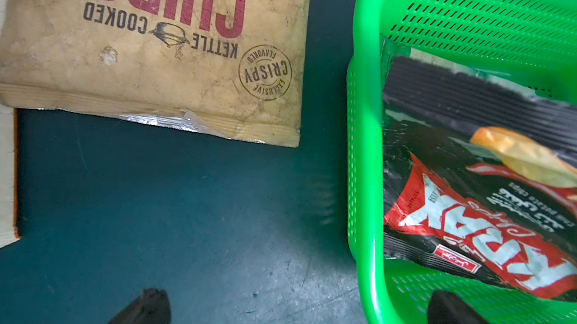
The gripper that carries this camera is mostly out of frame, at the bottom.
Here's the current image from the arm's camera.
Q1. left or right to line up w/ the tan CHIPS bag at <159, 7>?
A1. left

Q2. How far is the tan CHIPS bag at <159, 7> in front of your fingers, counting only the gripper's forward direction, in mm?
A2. 169 mm

